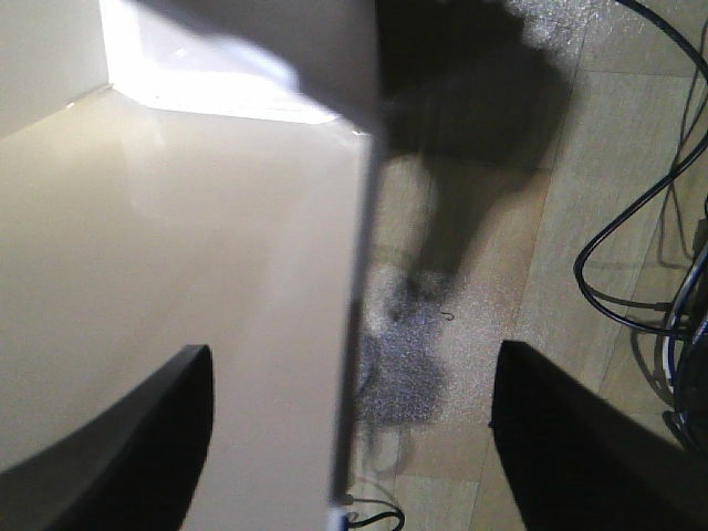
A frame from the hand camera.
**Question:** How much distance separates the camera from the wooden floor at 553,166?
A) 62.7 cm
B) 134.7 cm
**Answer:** A

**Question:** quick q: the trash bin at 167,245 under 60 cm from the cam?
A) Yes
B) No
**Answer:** A

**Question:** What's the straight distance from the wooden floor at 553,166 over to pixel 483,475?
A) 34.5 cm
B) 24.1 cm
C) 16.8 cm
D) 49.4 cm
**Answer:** D

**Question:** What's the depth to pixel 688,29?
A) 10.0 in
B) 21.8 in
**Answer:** B

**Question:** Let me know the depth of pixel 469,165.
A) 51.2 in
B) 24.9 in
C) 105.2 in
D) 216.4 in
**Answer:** B

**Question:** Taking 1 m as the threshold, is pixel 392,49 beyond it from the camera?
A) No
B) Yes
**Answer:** A

